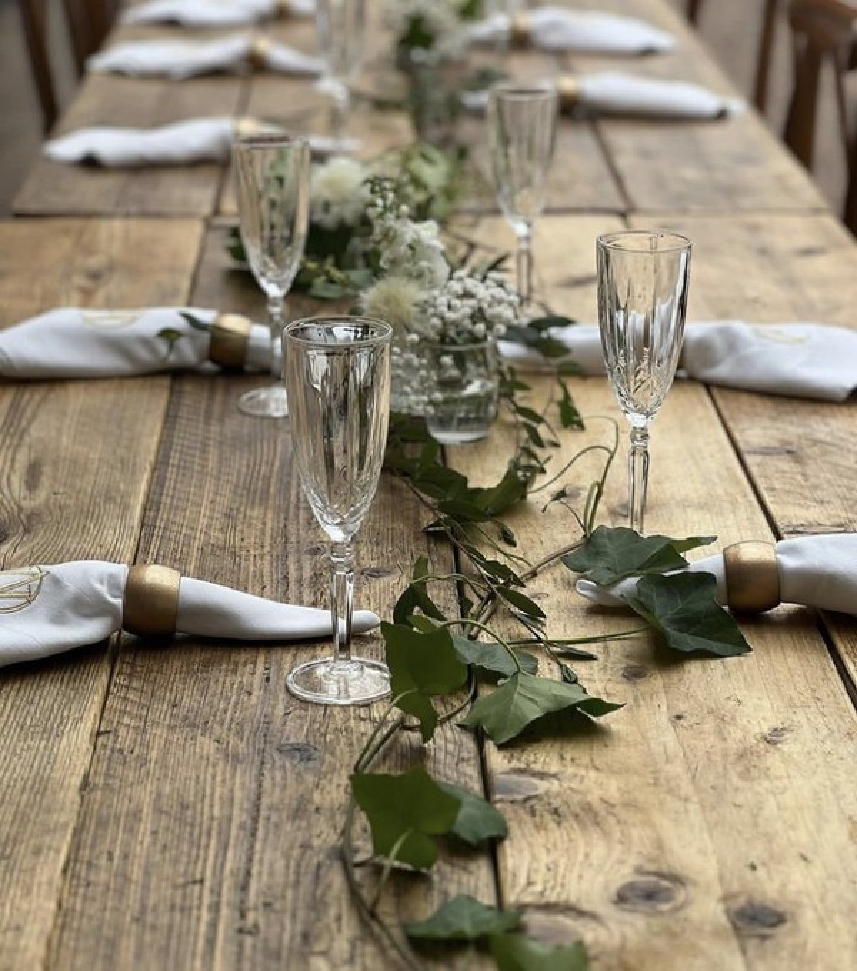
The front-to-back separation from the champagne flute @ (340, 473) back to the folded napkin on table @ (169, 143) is 4 ft.
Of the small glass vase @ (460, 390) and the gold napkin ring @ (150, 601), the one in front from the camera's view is the gold napkin ring.
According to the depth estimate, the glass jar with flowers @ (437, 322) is 5 ft from the camera.
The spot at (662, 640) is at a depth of 5 ft.
